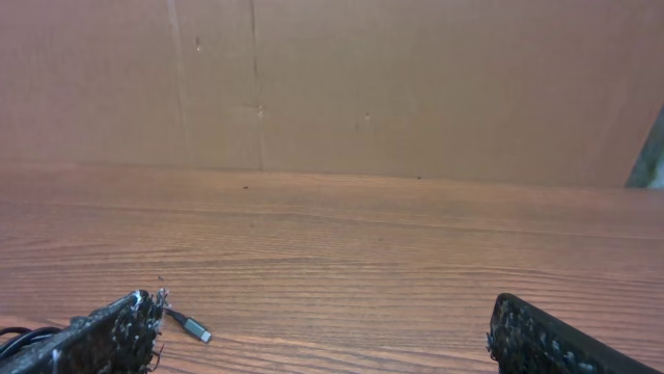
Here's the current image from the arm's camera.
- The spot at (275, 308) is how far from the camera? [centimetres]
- It's roughly 33.8 centimetres from the lens.
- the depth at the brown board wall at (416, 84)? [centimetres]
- 56.4 centimetres or so.
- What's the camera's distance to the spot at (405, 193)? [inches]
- Roughly 22.2 inches from the viewpoint.
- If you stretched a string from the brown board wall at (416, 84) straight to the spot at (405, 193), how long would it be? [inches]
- They're about 7.2 inches apart.
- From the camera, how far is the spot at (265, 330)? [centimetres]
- 31.2 centimetres.
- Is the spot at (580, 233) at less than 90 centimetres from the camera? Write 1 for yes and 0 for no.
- 1
